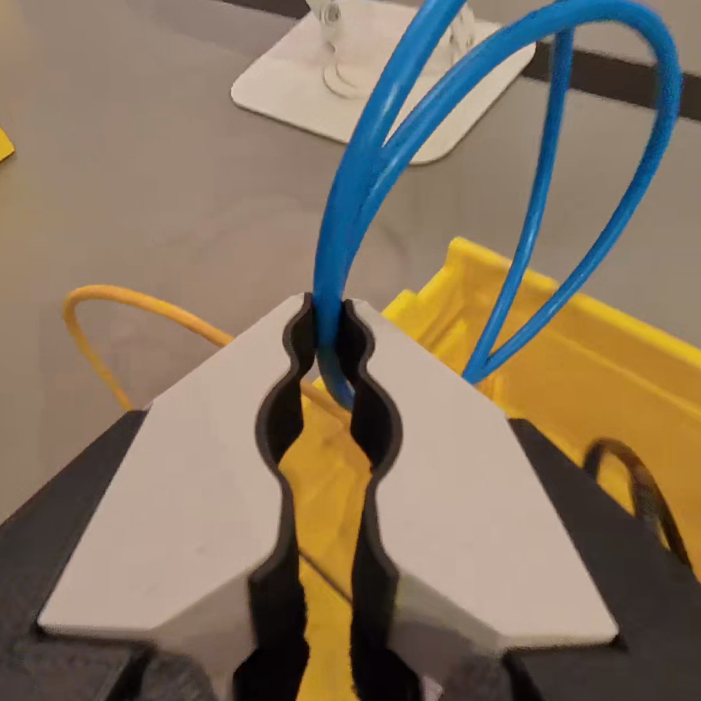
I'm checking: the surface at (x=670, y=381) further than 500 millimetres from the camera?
No
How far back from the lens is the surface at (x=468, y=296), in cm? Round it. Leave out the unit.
25
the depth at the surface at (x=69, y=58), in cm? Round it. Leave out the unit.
63
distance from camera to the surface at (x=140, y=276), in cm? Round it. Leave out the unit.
43
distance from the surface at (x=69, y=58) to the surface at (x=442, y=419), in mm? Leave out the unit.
701
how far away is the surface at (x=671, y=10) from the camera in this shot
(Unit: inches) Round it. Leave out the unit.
19
